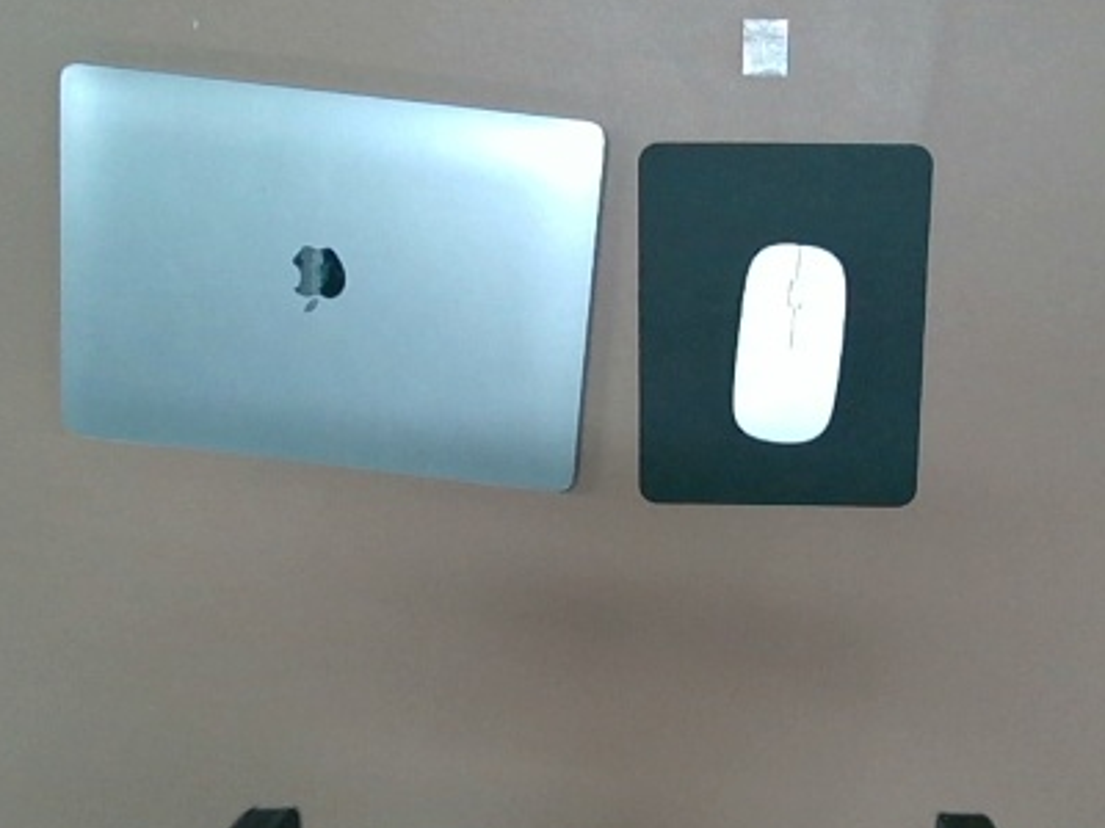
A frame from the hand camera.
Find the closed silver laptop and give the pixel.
[321, 271]
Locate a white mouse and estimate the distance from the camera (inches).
[791, 343], 24 in
